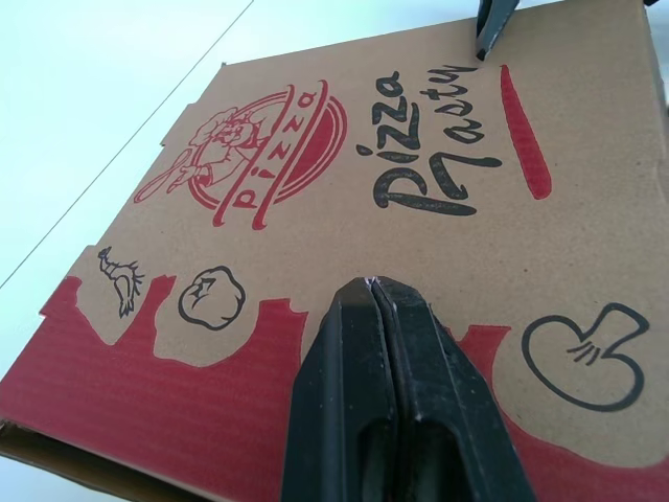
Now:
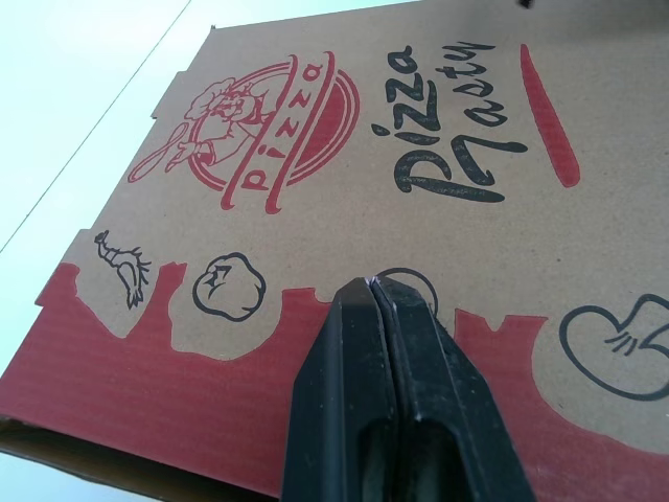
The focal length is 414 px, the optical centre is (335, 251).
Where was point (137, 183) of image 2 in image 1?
[141, 203]
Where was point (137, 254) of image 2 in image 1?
[133, 268]
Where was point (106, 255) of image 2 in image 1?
[106, 269]
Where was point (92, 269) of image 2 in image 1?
[92, 281]
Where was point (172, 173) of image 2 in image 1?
[173, 193]
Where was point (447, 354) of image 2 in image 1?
on the gripper
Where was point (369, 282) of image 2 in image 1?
on the gripper
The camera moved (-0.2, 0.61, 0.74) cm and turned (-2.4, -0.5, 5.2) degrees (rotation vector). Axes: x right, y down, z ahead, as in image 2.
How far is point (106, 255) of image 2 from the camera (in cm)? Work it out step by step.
Same point in image 1: (106, 269)
Lens distortion: small
With the camera's turn undone = (106, 269) rotated by (2.4, 0.5, -5.2) degrees = (113, 272)
Disparity in y = 272 - 255 = 17 px
Pixels from centre = 272 - 251 = 21 px
Depth = (focal length * move down - pixels from centre * move ahead) / disparity = (414 * 0.61 - 21 * 0.74) / 17 = (252.54 - 15.54) / 17 = 237 / 17 = 13.9 cm
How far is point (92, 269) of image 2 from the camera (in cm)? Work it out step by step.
Same point in image 1: (92, 281)
Lens distortion: small
With the camera's turn undone = (92, 281) rotated by (2.4, 0.5, -5.2) degrees = (101, 285)
Disparity in y = 285 - 269 = 16 px
Pixels from centre = 285 - 251 = 34 px
Depth = (focal length * move down - pixels from centre * move ahead) / disparity = (414 * 0.61 - 34 * 0.74) / 16 = (252.54 - 25.16) / 16 = 227.38 / 16 = 14.2 cm
